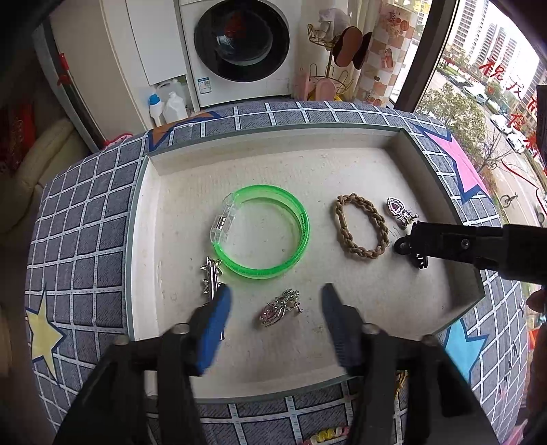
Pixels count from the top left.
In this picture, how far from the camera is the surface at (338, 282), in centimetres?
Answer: about 15.5 cm
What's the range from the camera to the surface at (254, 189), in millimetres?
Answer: about 171 mm
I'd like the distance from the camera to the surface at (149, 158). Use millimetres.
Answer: about 173 mm
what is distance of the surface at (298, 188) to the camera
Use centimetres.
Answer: about 19.0 cm
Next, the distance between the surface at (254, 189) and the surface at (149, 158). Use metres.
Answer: about 0.115 m
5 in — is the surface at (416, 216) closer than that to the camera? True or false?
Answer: false
